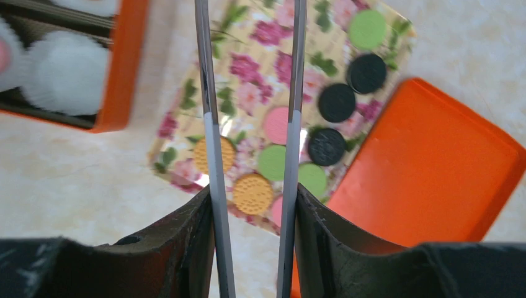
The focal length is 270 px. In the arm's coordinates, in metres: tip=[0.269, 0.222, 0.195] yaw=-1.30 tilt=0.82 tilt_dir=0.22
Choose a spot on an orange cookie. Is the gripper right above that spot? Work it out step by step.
Orange cookie: at (252, 189)
Spot straight below the gripper: (249, 160)
Gap right in the picture ≈ 0.003 m
Gap up in the picture ≈ -0.033 m
Picture right, in the arm's axes = (cos(yaw), sin(yaw)) = (cos(-1.30), sin(-1.30)) = (0.267, -0.964)
Picture up, in the arm's axes = (-sin(yaw), cos(yaw)) = (0.964, 0.267)
Move = gap right · picture right + gap up · picture up = 0.003 · (0.267, -0.964) + (-0.033) · (0.964, 0.267) = (-0.031, -0.012) m
Goal = tip + move = (0.269, 0.222) + (-0.031, -0.012) = (0.238, 0.210) m
Distance to move = √((-0.031)² + (-0.012)²) = 0.033 m
Lined up (within 0.02 m)? 0.033 ≥ 0.02, so no
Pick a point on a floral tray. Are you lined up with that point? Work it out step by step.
Floral tray: at (252, 33)
Spot straight below the gripper: (249, 160)
Gap right in the picture ≈ 0.002 m
Gap up in the picture ≈ 0.147 m
Picture right, in the arm's axes = (cos(yaw), sin(yaw)) = (cos(-1.30), sin(-1.30)) = (0.267, -0.964)
Picture up, in the arm's axes = (-sin(yaw), cos(yaw)) = (0.964, 0.267)
Move = gap right · picture right + gap up · picture up = 0.002 · (0.267, -0.964) + 0.147 · (0.964, 0.267) = (0.142, 0.037) m
Goal = tip + move = (0.269, 0.222) + (0.142, 0.037) = (0.411, 0.259) m
Distance to move = √(0.142² + 0.037²) = 0.147 m
Lined up (within 0.02 m)? 0.147 ≥ 0.02, so no
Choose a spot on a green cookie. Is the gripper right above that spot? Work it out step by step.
Green cookie: at (366, 31)
Spot straight below the gripper: (249, 160)
Gap right in the picture ≈ 0.135 m
Gap up in the picture ≈ 0.153 m
Picture right, in the arm's axes = (cos(yaw), sin(yaw)) = (cos(-1.30), sin(-1.30)) = (0.267, -0.964)
Picture up, in the arm's axes = (-sin(yaw), cos(yaw)) = (0.964, 0.267)
Move = gap right · picture right + gap up · picture up = 0.135 · (0.267, -0.964) + 0.153 · (0.964, 0.267) = (0.184, -0.089) m
Goal = tip + move = (0.269, 0.222) + (0.184, -0.089) = (0.453, 0.133) m
Distance to move = √(0.184² + (-0.089)²) = 0.204 m
Lined up (within 0.02 m)? 0.204 ≥ 0.02, so no
